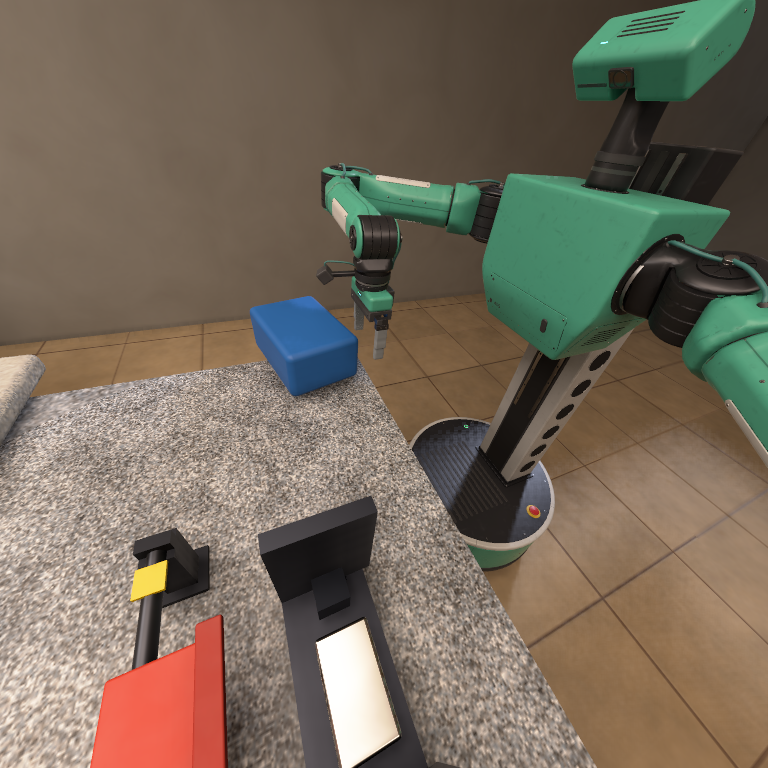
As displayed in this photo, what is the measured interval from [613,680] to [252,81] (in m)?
2.97

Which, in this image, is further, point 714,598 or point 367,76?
point 367,76

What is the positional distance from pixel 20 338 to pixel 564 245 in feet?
9.62

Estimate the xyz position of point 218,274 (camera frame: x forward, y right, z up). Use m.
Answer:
(2.114, -1.147, 0.759)

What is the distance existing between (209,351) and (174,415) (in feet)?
5.25

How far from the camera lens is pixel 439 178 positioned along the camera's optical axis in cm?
228.8

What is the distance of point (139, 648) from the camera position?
0.29 m

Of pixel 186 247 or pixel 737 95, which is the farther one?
pixel 737 95

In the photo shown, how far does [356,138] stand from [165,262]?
1451 mm

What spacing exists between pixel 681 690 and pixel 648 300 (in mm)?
1299

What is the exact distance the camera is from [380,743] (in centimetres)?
27.8

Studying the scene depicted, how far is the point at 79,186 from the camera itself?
159.7cm

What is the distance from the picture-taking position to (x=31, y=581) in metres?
0.41

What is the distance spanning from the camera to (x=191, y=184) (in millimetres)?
1764

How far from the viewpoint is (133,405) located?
2.142 feet

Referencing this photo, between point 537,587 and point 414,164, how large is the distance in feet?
8.39

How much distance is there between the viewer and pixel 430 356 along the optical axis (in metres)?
2.23

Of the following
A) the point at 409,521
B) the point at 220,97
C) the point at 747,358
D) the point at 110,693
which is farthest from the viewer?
the point at 220,97

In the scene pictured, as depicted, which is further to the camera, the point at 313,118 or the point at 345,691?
the point at 313,118

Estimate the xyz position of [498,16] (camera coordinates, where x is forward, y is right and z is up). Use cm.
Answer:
(182.8, 68.6, 220.3)

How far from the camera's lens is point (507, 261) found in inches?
26.76

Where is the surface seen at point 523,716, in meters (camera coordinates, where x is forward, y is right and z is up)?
(0.355, 0.162, -0.387)

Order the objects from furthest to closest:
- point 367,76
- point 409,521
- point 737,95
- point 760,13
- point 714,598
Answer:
point 737,95
point 760,13
point 367,76
point 714,598
point 409,521
